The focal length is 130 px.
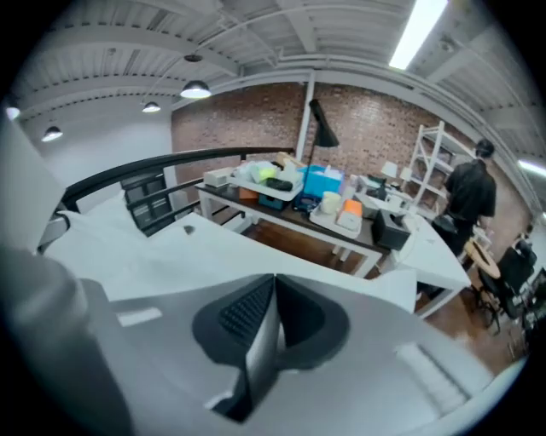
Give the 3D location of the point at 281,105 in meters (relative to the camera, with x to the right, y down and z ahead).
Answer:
(0.139, -2.243, 2.229)

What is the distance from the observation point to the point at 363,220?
0.610 m

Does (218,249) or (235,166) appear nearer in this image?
(218,249)

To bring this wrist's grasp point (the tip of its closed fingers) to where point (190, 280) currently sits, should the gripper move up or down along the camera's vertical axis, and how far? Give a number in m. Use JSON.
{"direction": "down", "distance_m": 0.114}

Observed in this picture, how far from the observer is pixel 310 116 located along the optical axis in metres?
2.090

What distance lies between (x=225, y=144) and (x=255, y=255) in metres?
3.728

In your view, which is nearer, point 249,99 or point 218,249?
point 218,249

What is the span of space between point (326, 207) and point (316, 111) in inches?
16.45

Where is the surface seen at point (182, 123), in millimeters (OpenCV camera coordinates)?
(-3503, -3391, 3664)

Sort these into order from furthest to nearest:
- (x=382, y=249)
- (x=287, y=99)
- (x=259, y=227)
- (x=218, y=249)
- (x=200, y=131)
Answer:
(x=200, y=131), (x=287, y=99), (x=259, y=227), (x=382, y=249), (x=218, y=249)

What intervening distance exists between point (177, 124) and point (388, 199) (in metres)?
6.563

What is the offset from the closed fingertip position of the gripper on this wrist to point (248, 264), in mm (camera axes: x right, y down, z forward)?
(-62, 88, 222)

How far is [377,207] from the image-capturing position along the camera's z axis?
625 millimetres

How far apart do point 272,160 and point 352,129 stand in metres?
1.766

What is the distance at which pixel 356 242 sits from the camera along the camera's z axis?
1.555 ft

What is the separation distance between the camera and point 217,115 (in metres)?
2.951

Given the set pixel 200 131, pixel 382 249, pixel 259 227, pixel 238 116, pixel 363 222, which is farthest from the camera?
pixel 200 131

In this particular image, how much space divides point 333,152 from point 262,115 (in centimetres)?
176.7

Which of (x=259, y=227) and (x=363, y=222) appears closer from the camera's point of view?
(x=363, y=222)

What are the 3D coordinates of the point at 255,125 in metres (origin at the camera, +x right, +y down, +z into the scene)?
(-0.441, -2.023, 2.652)

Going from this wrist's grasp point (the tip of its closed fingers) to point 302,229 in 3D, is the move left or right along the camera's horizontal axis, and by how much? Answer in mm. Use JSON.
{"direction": "right", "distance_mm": 135}

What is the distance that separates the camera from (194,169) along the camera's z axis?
166.76 inches

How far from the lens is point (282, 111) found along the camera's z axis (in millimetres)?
2270

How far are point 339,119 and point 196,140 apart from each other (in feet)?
14.006

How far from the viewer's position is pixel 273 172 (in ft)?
2.210

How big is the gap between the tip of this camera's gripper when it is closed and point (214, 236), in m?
0.362

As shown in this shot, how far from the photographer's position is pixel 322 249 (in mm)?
1462
